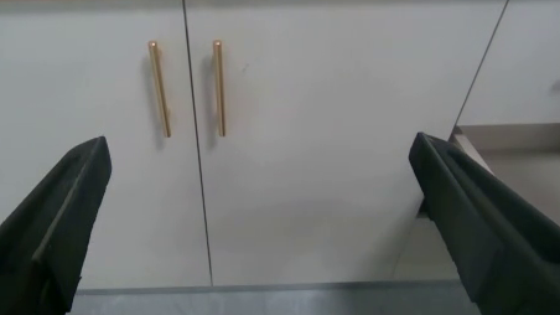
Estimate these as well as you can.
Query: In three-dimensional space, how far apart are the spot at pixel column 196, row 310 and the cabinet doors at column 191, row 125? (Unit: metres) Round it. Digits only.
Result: 0.54
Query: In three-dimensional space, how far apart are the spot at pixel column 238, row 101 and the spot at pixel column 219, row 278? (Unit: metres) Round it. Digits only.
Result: 0.46
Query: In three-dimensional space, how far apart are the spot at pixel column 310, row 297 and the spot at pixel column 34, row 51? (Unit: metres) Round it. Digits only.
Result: 0.80
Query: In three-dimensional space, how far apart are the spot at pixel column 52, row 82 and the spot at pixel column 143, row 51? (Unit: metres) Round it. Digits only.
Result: 0.13
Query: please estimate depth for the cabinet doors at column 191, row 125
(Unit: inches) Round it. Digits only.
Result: 23
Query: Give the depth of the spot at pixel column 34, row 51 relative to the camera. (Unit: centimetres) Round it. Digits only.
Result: 47
